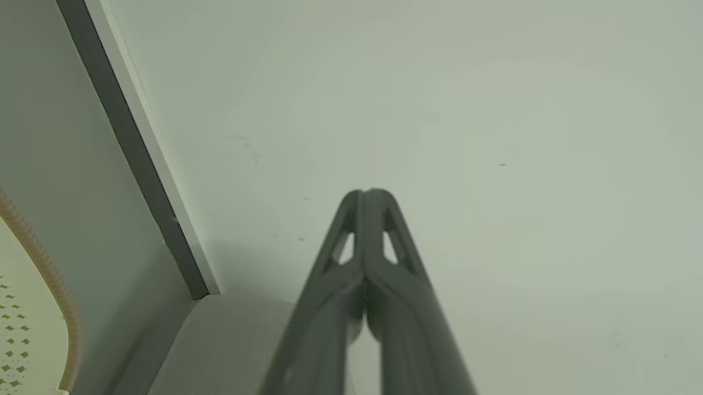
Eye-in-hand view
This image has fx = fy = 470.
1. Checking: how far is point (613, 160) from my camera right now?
63.1 centimetres
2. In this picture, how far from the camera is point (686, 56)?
55.2 centimetres
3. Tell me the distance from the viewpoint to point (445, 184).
68.9 centimetres
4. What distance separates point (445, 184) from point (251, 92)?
30.9 centimetres
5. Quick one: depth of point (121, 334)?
72.0 centimetres
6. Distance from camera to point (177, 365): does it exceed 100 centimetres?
nope
